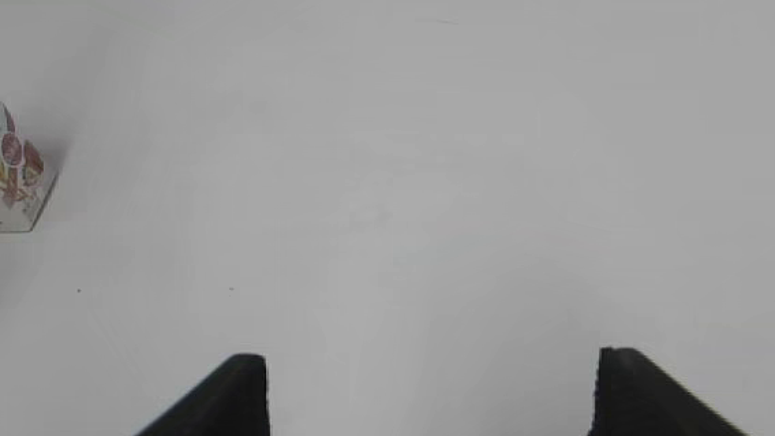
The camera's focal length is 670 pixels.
- Say whether the arm needs to shift left or right to align with the bottle.
- Left
- what's the forward distance to the bottle from the fingertips along the gripper's pointing direction
- Roughly 29.3 centimetres
